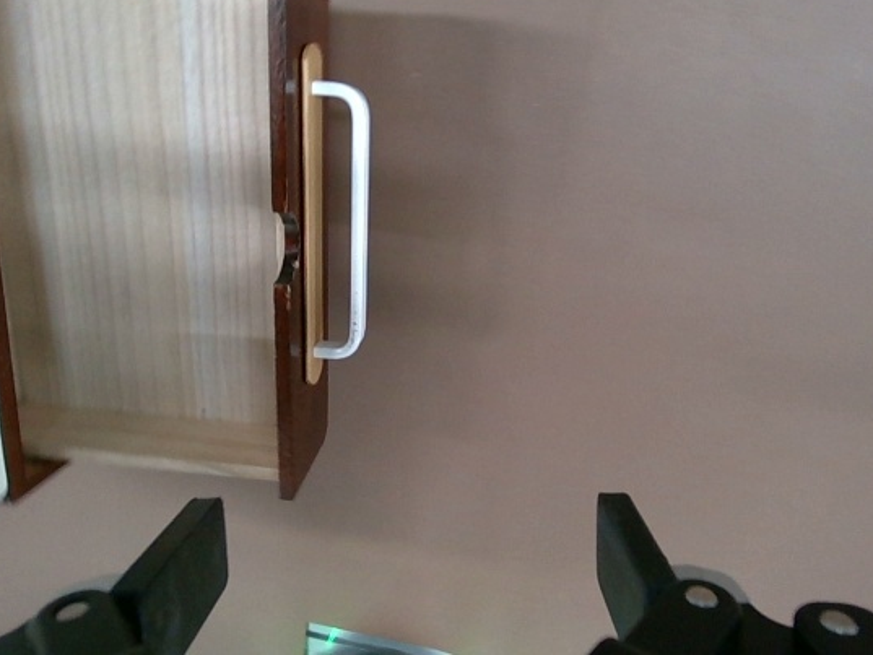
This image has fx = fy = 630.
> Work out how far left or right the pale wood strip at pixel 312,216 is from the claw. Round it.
8 cm to the left
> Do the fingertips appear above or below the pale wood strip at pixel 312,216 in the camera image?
Below
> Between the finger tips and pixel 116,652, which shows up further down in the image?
Pixel 116,652
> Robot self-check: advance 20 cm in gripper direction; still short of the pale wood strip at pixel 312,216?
Yep
